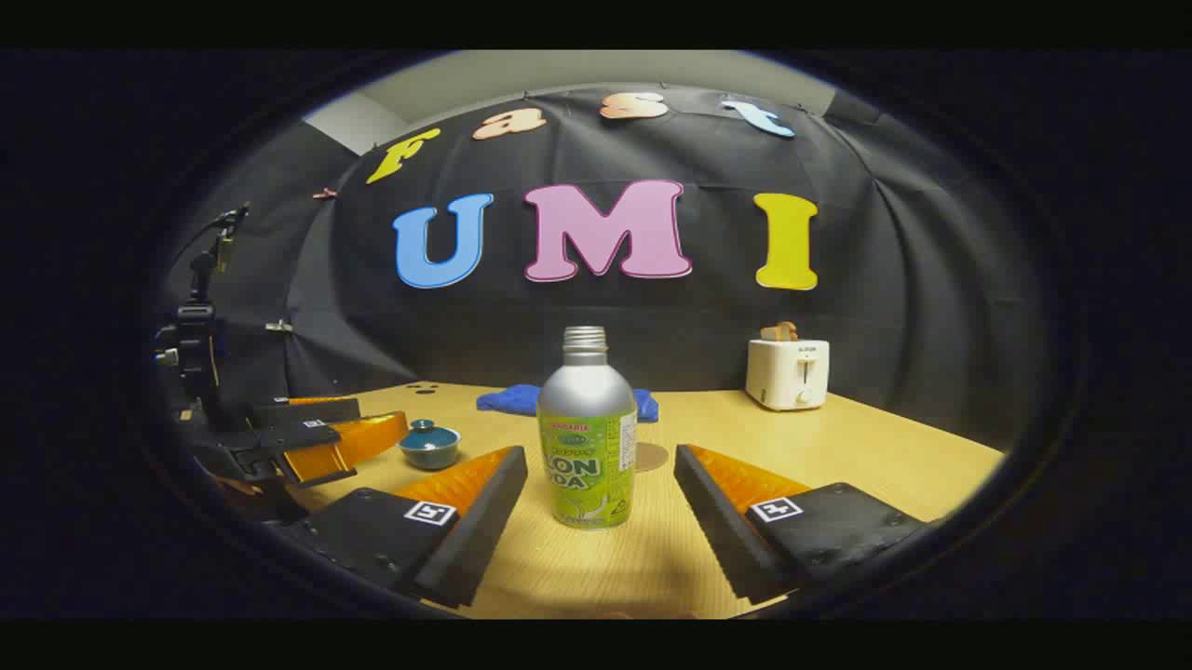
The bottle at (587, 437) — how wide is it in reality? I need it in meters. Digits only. 0.062
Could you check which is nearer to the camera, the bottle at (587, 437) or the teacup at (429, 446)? bottle
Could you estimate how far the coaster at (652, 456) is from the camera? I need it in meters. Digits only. 0.347
